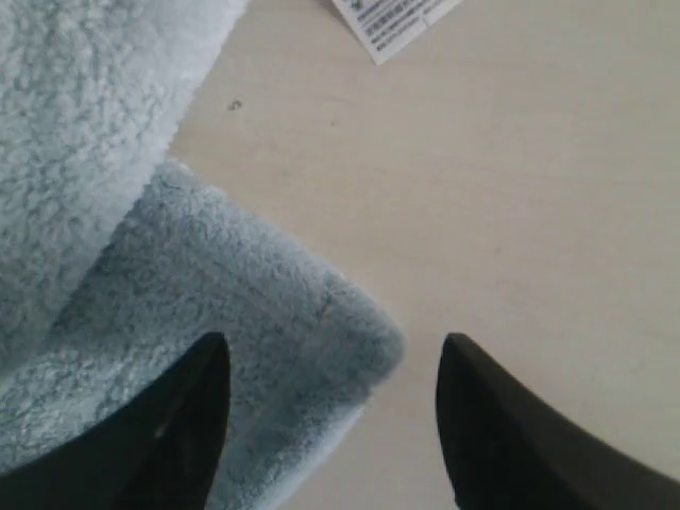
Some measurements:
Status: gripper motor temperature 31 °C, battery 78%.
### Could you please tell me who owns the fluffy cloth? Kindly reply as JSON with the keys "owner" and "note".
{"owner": null, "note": "The photo can't show who owns the cloth."}

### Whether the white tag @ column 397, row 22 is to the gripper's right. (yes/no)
Yes.

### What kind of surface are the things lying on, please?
A pale, wood-like surface

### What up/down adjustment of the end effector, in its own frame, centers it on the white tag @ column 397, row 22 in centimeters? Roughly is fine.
7 up

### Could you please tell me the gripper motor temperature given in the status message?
31 °C

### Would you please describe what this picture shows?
A fluffy blue-grey cloth lies on a pale surface, with part of a white label with dark printed bars at the top edge and two dark gripper fingers at the bottom.

